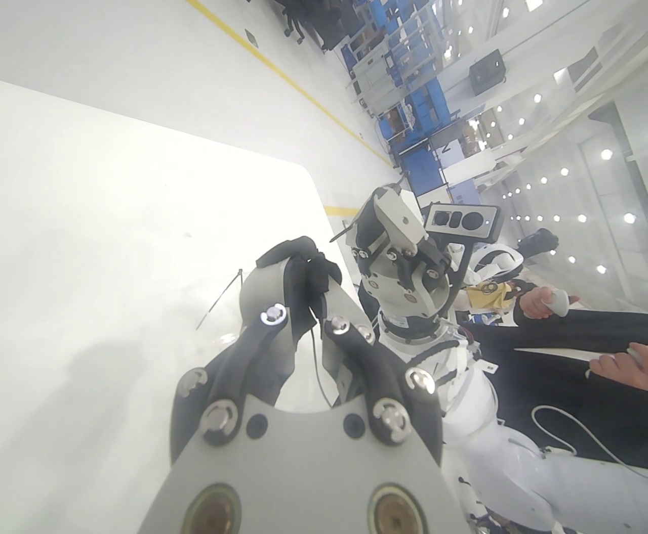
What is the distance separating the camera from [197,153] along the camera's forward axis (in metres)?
0.409

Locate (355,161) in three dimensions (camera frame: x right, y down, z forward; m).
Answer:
(0.681, -1.611, 3.493)

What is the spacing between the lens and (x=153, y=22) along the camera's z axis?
127.7 centimetres

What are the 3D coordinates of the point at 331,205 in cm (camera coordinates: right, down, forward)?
(21.3, -64.9, 243.9)

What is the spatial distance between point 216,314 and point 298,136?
2398 millimetres

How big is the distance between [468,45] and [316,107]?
5421 mm

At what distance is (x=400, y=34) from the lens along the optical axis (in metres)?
4.554

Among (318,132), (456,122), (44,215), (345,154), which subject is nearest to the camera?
(44,215)

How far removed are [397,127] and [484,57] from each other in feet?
6.795

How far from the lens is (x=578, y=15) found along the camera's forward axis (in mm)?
4242

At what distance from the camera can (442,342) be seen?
0.771 feet

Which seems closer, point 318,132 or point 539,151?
point 318,132

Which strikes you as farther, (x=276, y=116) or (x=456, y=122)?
(x=456, y=122)

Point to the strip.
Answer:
[339,233]

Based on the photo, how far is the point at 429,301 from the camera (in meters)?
0.191

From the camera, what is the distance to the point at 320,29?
324.4 cm

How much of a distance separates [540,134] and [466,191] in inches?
83.66

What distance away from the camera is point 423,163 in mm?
5786
